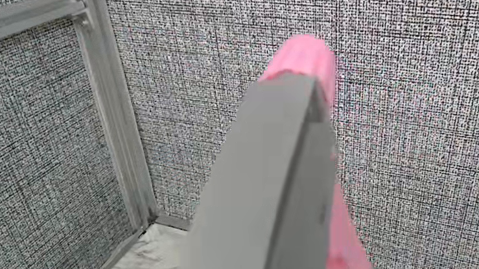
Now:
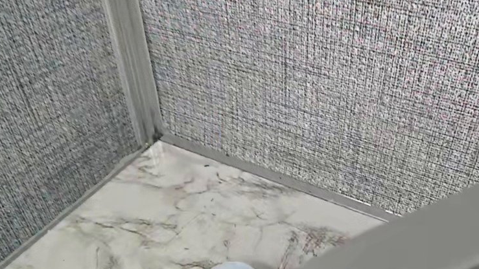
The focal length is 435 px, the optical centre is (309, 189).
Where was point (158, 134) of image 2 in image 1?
[153, 217]
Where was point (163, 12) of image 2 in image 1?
[153, 103]
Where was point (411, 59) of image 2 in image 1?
[394, 128]
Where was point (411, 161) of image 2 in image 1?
[403, 221]
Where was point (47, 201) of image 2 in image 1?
out of view
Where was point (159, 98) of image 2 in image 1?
[152, 182]
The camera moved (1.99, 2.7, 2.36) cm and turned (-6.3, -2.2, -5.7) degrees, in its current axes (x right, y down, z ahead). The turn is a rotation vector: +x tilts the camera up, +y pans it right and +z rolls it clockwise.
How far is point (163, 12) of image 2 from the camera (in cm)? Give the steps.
In image 1: (153, 103)
Lens distortion: small, but non-square pixels can throw off triangulation
Estimated depth: about 70.6 cm
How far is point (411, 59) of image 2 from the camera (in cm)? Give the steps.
In image 1: (394, 128)
Lens distortion: small, but non-square pixels can throw off triangulation
Estimated depth: about 57.1 cm
